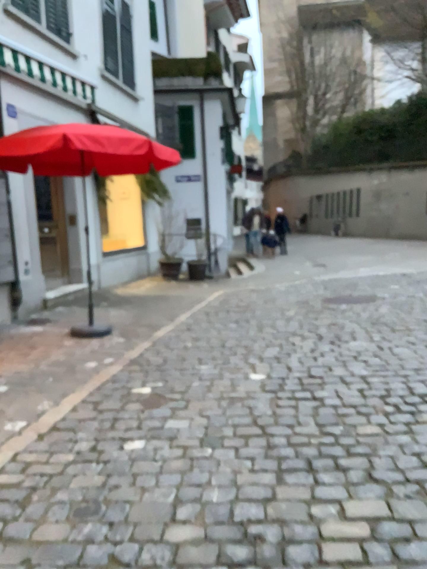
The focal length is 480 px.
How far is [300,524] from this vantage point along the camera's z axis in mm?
1910

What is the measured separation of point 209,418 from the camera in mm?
2977

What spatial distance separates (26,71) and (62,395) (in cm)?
258

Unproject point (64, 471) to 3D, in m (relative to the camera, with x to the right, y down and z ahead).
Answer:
(-0.76, 0.99, 2.44)

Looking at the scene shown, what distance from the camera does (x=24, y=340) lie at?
4.78 m

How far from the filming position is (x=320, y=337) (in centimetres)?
463

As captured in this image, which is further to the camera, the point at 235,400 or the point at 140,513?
the point at 235,400

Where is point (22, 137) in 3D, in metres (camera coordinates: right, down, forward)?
(-1.69, -1.25, 4.22)

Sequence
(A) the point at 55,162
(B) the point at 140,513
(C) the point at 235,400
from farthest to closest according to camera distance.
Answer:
(A) the point at 55,162 → (C) the point at 235,400 → (B) the point at 140,513

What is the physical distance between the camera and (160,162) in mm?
4551

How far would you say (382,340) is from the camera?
445 cm

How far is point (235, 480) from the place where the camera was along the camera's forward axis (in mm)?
2266

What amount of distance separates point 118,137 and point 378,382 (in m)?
3.05

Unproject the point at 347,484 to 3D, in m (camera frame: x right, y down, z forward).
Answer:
(0.61, 0.93, 2.16)

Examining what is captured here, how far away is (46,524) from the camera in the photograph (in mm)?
2033

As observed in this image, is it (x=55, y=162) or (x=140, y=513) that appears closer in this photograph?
(x=140, y=513)

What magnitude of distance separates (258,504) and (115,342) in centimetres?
293

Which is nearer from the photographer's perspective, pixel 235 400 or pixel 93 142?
pixel 235 400

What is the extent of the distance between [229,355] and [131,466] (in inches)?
73.6

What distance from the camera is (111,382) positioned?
368 centimetres

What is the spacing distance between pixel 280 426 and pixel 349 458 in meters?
0.50

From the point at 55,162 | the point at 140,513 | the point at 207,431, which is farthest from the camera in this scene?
the point at 55,162

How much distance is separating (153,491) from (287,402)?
1211mm
